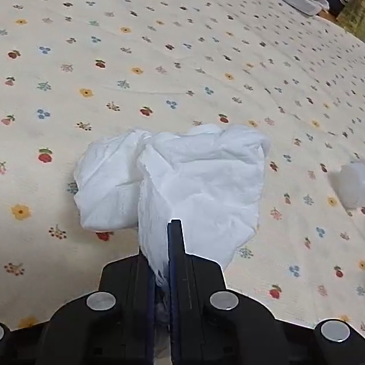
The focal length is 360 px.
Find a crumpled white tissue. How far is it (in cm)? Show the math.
Pixel: (187, 176)
Opposite edges: (78, 214), (260, 201)
Apparent span = √((260 − 78)² + (214 − 201)²) = 182 px
True span ≈ 7.2 cm
Distance = focal length × true span / apparent span = 360 × 7.2 / 182 = 14.2 cm
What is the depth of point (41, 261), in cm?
13.1
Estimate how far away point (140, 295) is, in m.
0.085
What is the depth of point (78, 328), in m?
0.068
